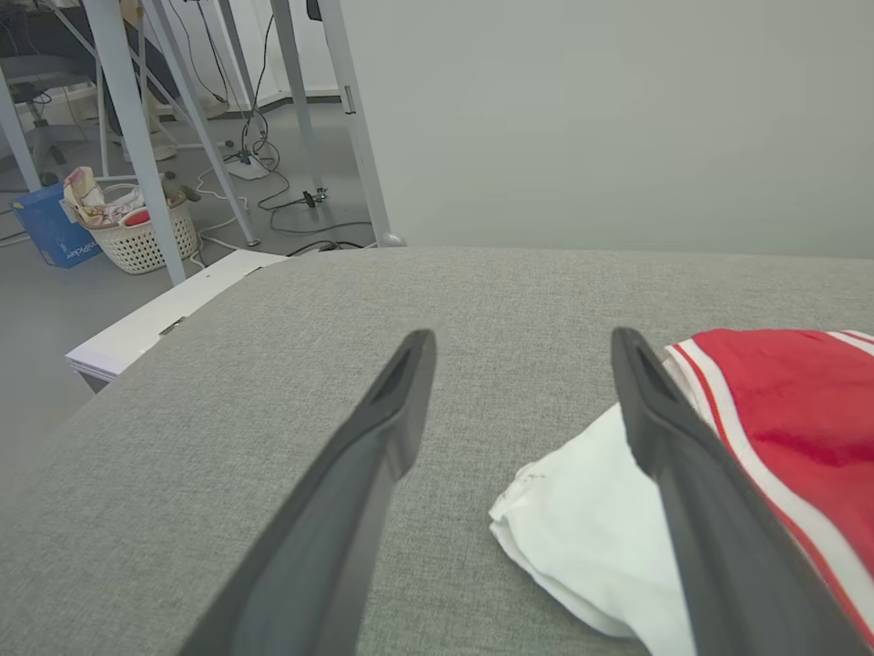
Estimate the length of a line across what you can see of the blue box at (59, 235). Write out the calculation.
Physical size: about 21.1 cm
Edge pixels: (33, 192), (77, 263)
Apparent size = sqrt((77 - 33)^2 + (263 - 192)^2) = 84 px
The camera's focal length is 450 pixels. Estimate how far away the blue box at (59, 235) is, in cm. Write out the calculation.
Distance = focal length * physical size / apparent size = 450 * 21.1 / 84 = 113.0 cm
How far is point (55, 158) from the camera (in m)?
1.95
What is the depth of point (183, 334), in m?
0.33
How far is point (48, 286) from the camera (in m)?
1.16
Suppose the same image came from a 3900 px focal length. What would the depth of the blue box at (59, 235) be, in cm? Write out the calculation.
Distance = focal length * physical size / apparent size = 3900 * 21.1 / 84 = 979.6 cm
